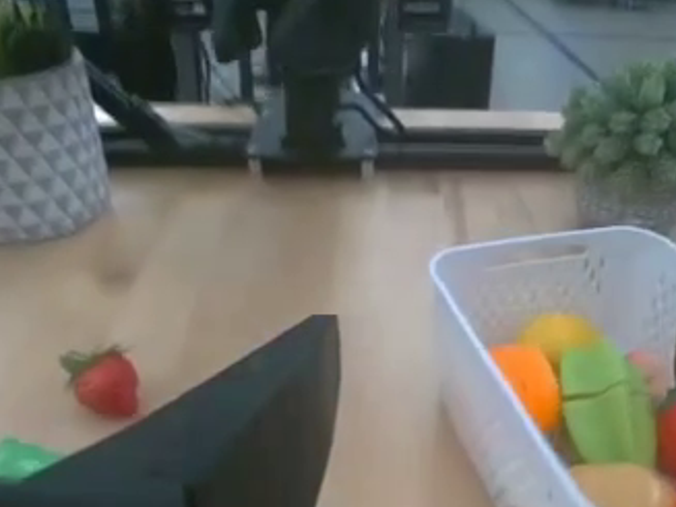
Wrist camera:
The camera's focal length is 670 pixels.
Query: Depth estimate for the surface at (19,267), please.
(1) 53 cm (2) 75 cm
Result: 1
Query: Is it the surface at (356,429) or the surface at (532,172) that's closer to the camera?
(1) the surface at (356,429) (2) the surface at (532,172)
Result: 1
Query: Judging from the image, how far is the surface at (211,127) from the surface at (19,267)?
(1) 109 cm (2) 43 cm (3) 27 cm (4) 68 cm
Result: 3
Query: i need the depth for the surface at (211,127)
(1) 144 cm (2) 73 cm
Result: 2
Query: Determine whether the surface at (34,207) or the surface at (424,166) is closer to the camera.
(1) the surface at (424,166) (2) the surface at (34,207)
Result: 2
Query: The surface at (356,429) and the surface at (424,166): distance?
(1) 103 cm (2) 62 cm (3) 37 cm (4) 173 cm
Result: 3
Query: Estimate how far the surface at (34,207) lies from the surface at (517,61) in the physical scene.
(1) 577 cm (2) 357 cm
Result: 2
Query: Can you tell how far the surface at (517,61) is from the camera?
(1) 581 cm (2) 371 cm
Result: 2
